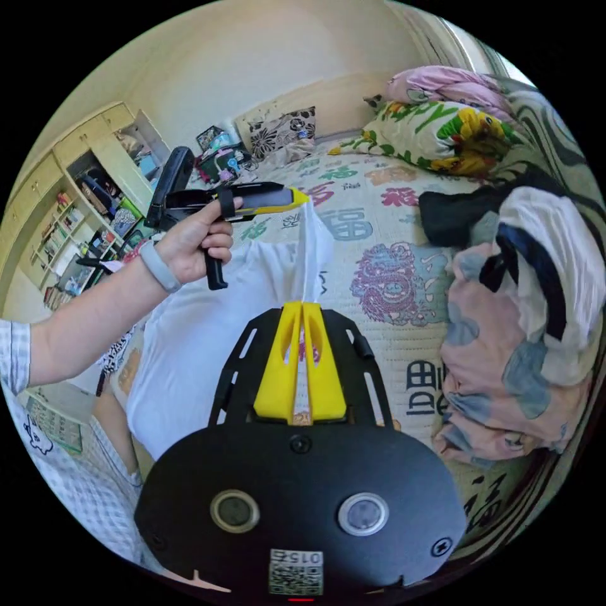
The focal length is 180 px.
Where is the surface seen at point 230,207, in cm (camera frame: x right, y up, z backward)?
(-8.5, 11.5, -17.5)

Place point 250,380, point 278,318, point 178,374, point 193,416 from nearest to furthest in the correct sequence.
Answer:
point 250,380 < point 278,318 < point 193,416 < point 178,374

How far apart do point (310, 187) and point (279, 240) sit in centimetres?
33.5

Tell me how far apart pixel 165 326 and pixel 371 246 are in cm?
59.5

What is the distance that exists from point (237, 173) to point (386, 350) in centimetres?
195.8

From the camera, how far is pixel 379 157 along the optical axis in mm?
610

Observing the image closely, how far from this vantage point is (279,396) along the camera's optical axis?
2.49 inches

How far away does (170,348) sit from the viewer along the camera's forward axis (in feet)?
1.233

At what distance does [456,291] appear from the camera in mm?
188

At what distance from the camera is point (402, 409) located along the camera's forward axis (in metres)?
0.172

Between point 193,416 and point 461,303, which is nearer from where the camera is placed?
point 461,303

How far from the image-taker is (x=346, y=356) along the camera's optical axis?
7.9 centimetres

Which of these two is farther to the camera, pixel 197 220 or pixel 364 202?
pixel 364 202

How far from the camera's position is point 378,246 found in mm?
311

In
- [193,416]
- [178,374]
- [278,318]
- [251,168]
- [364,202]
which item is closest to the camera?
[278,318]

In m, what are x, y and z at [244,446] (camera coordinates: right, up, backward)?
(-0.018, -0.042, -0.042)

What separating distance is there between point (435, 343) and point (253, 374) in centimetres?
23.3

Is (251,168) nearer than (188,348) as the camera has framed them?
No

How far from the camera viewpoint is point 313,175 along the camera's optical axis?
67.0 cm

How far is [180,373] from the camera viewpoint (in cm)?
31.8

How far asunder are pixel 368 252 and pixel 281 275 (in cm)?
17.8

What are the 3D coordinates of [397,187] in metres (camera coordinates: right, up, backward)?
(0.278, 0.361, -0.418)

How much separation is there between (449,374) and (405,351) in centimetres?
6.5
